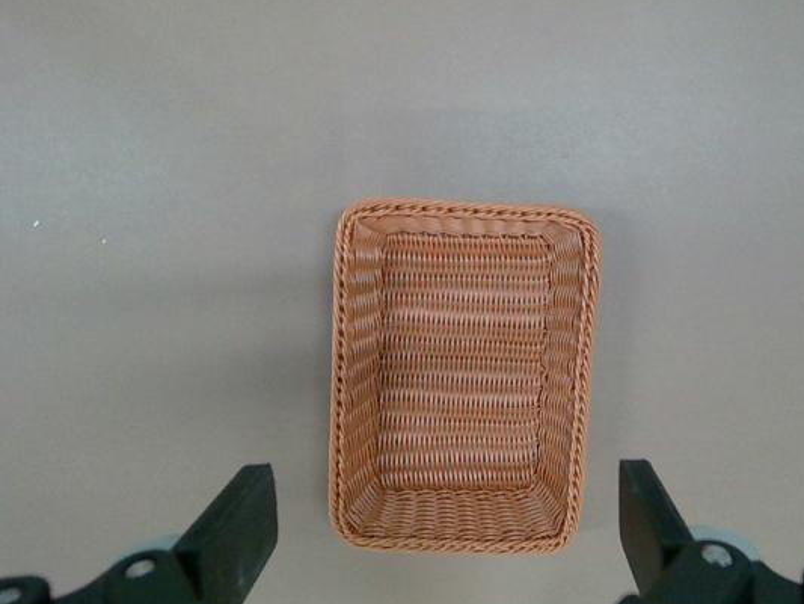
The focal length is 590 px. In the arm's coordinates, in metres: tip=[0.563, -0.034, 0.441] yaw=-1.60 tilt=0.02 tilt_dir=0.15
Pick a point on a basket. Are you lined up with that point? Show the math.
Basket: at (468, 301)
Where the gripper would land: (473, 279)
Error right in the image: about -0.006 m
Error up in the image: about -0.022 m
Image right, in the arm's axes = (cos(yaw), sin(yaw)) = (cos(-1.60), sin(-1.60)) = (-0.029, -1.000)
Image up, in the arm's axes = (-sin(yaw), cos(yaw)) = (1.000, -0.029)
Move = error right * image right + error up * image up = -0.006 * (-0.029, -1.000) + (-0.022) * (1.000, -0.029) = (-0.022, 0.007) m
Target = tip + move = (0.563, -0.034) + (-0.022, 0.007) = (0.541, -0.027) m
Length of the move = sqrt((-0.022)^2 + 0.007^2) = 0.023 m
Lined up (within 0.02 m)? 0.023 >= 0.02, so no
